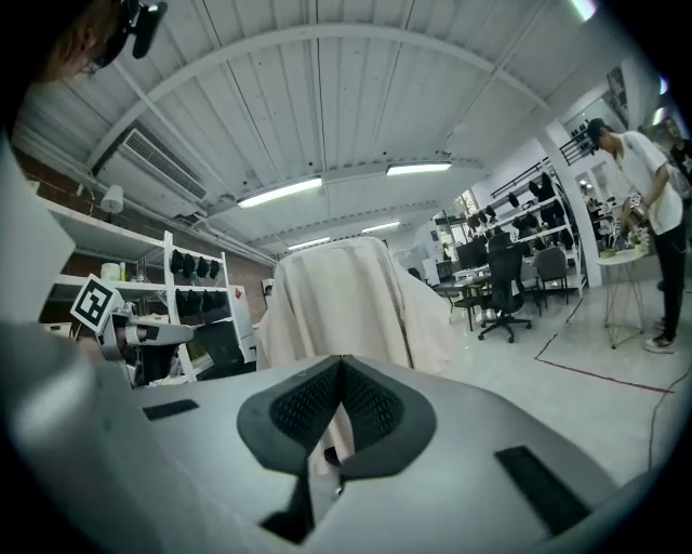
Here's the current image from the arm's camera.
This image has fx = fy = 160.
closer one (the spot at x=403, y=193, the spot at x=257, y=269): the spot at x=403, y=193
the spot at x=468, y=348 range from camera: 156cm
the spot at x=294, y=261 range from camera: 37cm
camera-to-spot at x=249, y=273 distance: 412cm
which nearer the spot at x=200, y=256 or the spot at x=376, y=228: the spot at x=200, y=256
